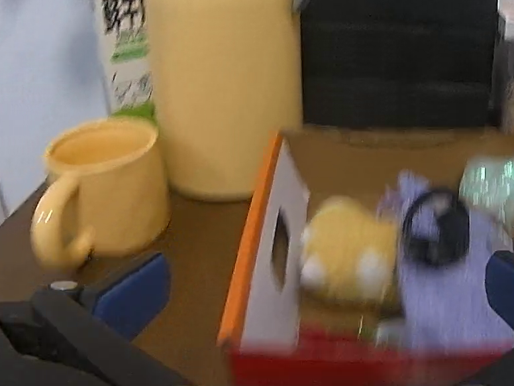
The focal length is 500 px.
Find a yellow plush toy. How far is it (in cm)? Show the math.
Location: (349, 251)
Endpoints: (302, 251), (396, 255)
Size in the image = √((396 - 302)² + (255 - 251)²) = 94 px
Physical size ≈ 5.3 cm
Distance from the camera = focal length × physical size / size in the image = 500 × 5.3 / 94 = 28.2 cm
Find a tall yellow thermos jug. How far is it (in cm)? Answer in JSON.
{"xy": [226, 36], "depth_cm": 38.0}
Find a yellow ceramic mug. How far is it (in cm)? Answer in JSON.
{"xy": [104, 192], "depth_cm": 32.9}
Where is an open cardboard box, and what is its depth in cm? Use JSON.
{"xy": [259, 221], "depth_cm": 27.7}
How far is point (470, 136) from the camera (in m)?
0.392
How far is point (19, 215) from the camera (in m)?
0.390
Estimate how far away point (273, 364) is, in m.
0.190
